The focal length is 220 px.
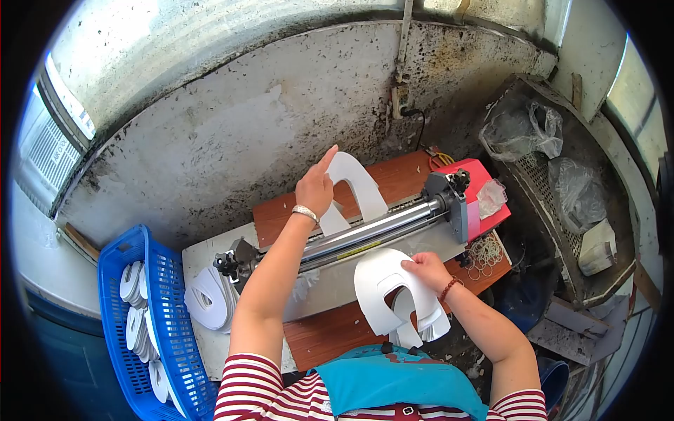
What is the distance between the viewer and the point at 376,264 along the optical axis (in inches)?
17.86

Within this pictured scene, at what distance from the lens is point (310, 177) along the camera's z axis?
1.320ft

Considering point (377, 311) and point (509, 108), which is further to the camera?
point (509, 108)

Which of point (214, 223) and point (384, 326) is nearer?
point (384, 326)

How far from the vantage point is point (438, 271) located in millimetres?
368

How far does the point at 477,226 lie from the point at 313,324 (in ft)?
1.76

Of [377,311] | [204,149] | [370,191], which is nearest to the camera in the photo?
[377,311]

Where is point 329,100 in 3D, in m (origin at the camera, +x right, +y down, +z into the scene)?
(-0.046, -0.336, 0.630)

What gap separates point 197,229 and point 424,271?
1008 millimetres

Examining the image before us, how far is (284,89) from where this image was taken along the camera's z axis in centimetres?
53.4

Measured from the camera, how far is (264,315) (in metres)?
0.29

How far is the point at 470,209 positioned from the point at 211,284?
2.707 ft

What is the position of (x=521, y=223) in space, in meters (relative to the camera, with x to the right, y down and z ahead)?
(1.181, 0.116, 1.077)

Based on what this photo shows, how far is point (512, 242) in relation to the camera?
104.2cm

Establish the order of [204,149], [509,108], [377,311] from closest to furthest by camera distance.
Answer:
[377,311] < [204,149] < [509,108]

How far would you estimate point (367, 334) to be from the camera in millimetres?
559

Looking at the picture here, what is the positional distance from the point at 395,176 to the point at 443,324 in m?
0.55

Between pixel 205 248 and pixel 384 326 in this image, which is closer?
pixel 384 326

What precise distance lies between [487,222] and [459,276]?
226 millimetres

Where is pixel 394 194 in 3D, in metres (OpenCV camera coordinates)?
(0.184, -0.041, 0.770)

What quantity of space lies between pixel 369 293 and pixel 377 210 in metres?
0.19

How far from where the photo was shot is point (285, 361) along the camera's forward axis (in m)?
0.53

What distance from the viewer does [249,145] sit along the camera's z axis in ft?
2.13
